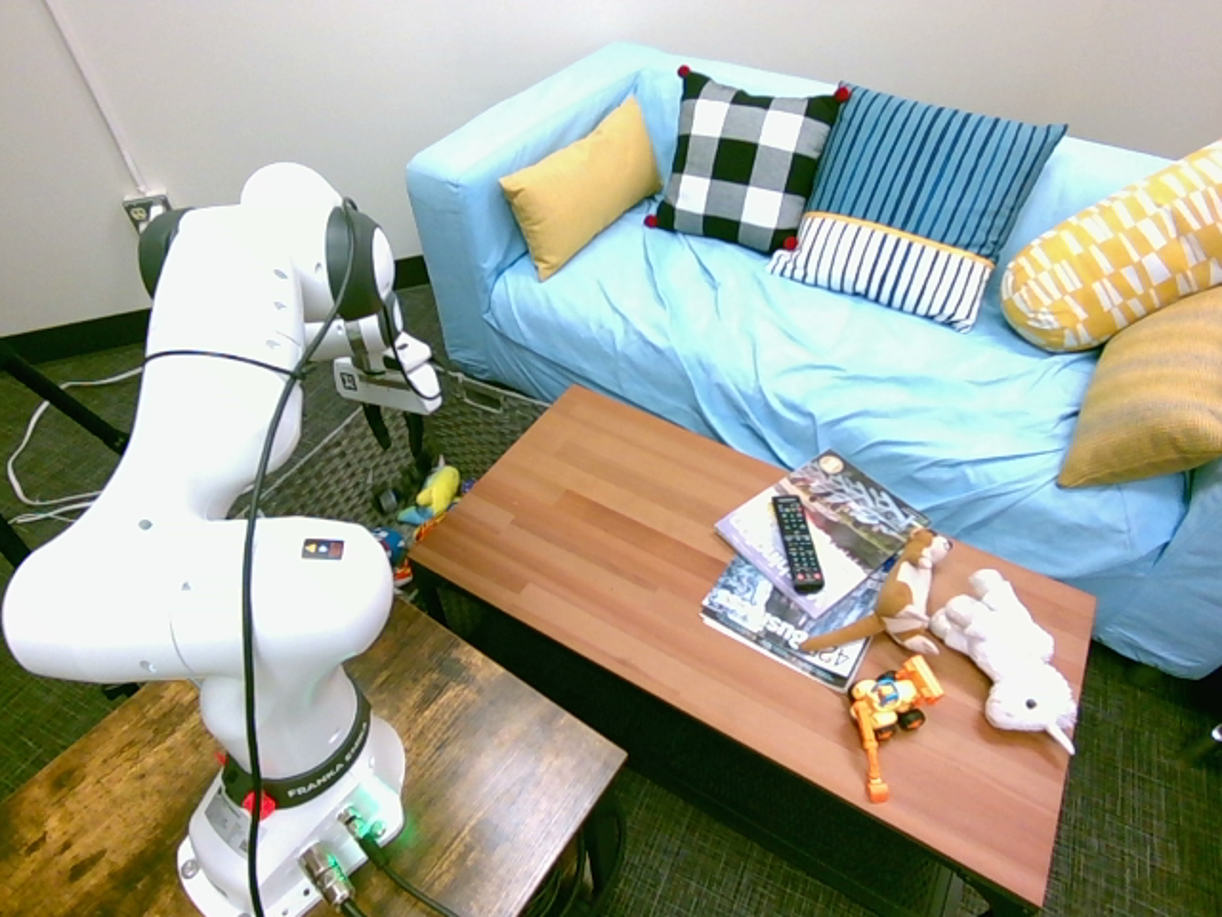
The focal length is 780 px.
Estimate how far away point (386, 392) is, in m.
1.272
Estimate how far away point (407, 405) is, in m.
1.265
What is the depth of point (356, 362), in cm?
122.7
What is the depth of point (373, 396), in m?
1.291
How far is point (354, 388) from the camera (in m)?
1.304
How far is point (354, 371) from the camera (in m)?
1.282
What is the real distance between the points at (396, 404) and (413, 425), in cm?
4.7
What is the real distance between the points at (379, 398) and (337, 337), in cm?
20.6
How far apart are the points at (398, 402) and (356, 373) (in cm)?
8.9
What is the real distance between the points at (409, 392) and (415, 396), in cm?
1.2
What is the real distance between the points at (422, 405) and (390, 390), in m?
0.065
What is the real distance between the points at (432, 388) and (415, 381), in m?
0.036
